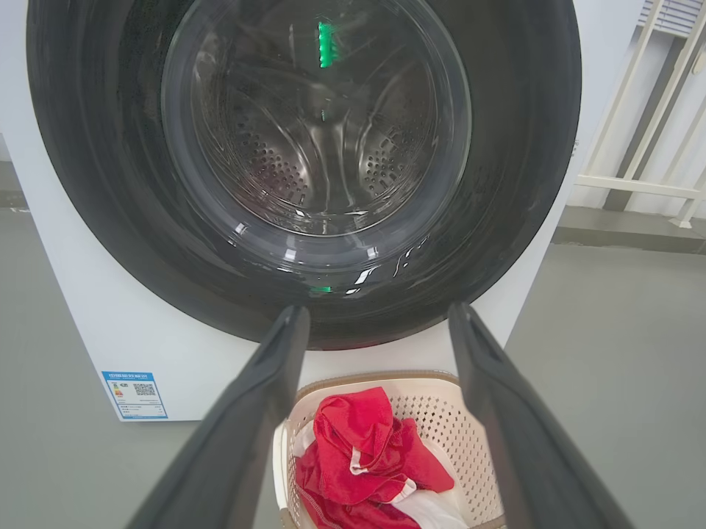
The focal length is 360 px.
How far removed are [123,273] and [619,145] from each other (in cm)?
173.3

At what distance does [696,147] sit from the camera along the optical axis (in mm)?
1324

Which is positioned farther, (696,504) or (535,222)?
(696,504)

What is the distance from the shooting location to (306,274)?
43.7 cm

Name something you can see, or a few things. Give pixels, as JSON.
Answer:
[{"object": "bare steel drum", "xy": [319, 147]}]

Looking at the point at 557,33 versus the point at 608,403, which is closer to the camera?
the point at 557,33

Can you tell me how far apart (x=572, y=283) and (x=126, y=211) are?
1.180 meters

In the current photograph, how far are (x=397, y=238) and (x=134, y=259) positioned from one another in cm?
28.7

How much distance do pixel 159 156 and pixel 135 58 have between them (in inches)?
3.50

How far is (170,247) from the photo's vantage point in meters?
0.386

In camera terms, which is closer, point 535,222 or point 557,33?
point 557,33

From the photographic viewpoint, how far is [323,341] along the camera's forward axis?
0.457 metres

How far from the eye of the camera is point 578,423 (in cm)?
64.7

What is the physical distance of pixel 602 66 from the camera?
0.345 metres

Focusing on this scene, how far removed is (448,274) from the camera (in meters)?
0.415

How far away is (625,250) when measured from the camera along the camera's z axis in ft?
4.405

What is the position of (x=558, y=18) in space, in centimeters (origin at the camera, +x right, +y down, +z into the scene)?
(17.0, -20.4, 27.3)

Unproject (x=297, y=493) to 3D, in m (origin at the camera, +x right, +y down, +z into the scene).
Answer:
(-0.072, 0.300, 0.476)
